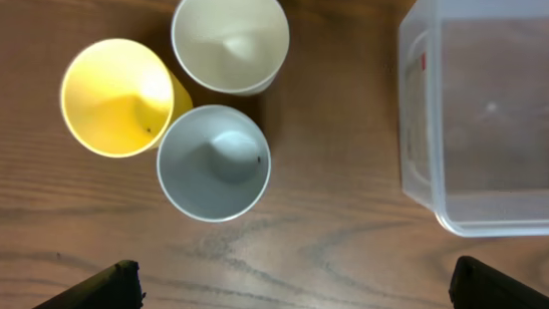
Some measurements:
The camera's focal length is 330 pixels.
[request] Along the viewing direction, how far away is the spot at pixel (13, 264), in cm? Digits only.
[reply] 31.4
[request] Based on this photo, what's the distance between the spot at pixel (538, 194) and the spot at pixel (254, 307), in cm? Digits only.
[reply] 29.1
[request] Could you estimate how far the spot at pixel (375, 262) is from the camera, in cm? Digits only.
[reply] 30.2
